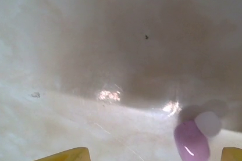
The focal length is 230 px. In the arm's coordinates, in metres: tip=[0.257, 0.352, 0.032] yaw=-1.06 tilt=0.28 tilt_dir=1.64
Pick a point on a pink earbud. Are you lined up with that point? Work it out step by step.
Pink earbud: at (192, 142)
Spot straight below the gripper: (167, 128)
Offset right in the picture ≈ 0.013 m
Offset up in the picture ≈ -0.003 m
Picture right, in the arm's axes = (cos(yaw), sin(yaw)) = (cos(-1.06), sin(-1.06)) = (0.489, -0.872)
Picture up, in the arm's axes = (-sin(yaw), cos(yaw)) = (0.872, 0.489)
Move = offset right × picture right + offset up × picture up = 0.013 × (0.489, -0.872) + (-0.003) × (0.872, 0.489) = (0.004, -0.013) m
Target = tip + move = (0.257, 0.352) + (0.004, -0.013) = (0.261, 0.339) m
Length of the move = √(0.004² + (-0.013)²) = 0.014 m
Lined up (within 0.02 m)? 0.014 < 0.02, so yes
